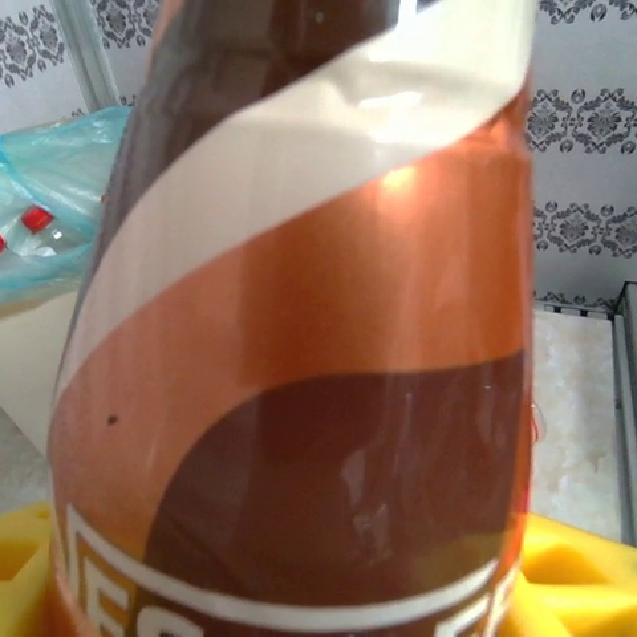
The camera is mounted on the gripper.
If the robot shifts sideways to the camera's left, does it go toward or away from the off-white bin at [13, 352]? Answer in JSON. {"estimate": "toward"}
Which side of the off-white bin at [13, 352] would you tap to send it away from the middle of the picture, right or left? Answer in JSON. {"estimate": "right"}
